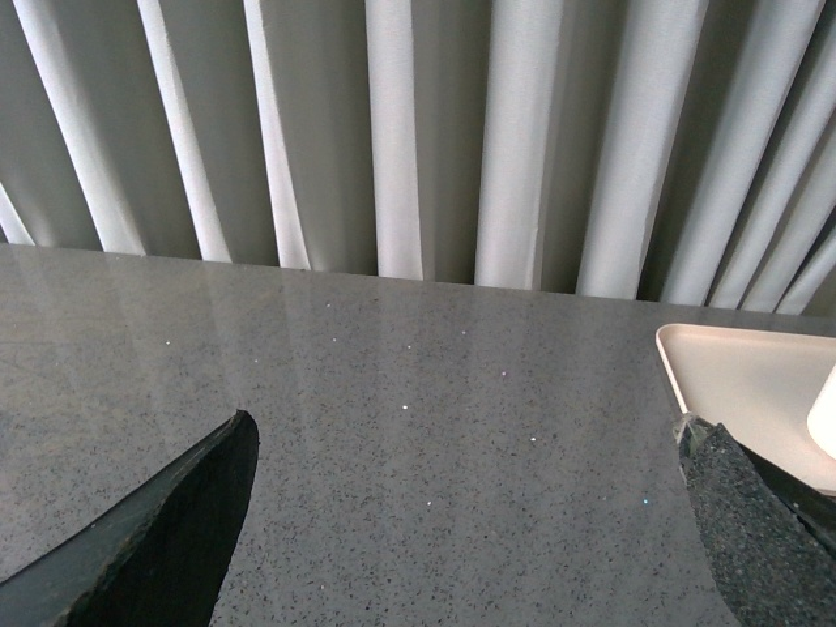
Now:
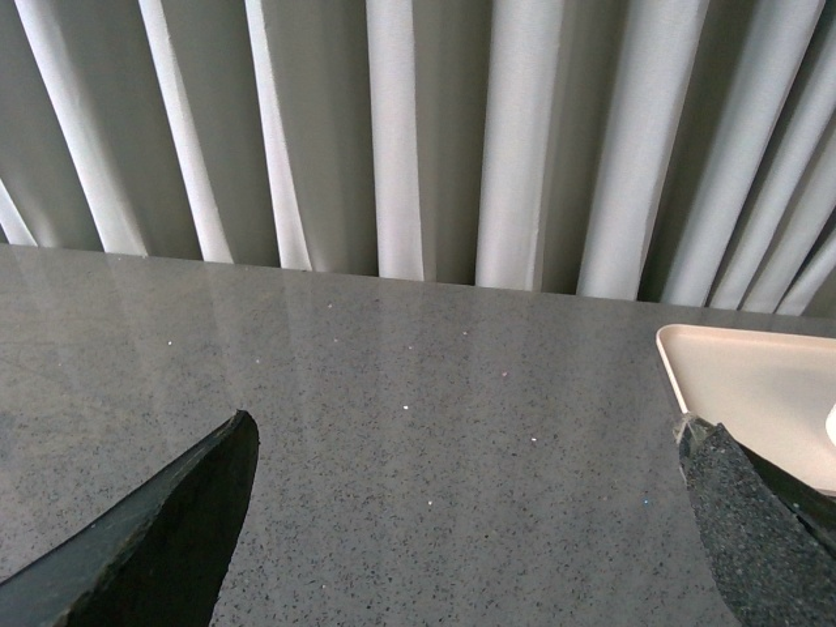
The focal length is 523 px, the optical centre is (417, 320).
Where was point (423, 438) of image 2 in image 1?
[422, 438]
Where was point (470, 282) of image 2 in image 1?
[470, 282]
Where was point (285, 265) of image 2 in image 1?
[284, 265]
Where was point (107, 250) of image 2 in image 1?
[106, 249]
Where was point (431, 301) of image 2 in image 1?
[430, 300]
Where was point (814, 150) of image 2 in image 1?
[814, 149]
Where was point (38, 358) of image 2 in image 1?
[35, 358]
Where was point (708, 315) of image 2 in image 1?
[708, 314]
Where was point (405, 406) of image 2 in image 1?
[404, 406]
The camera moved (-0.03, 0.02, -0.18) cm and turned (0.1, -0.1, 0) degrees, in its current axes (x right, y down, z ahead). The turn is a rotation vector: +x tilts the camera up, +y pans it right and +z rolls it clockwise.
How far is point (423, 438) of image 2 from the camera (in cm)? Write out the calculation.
In image 1: (422, 438)
Lens distortion: small
With the camera's turn undone = (422, 438) rotated by (-0.1, 0.1, 0) degrees = (423, 439)
Shift in y = 439 - 438 = 1 px, too small to triangulate
Depth by eye: about 44.3 cm
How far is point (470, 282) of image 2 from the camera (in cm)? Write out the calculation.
In image 1: (470, 282)
Lens distortion: small
With the camera's turn undone = (470, 282) rotated by (-0.1, 0.1, 0) degrees = (471, 283)
Shift in x = 471 - 470 = 1 px, too small to triangulate
Depth by eye: about 73.6 cm
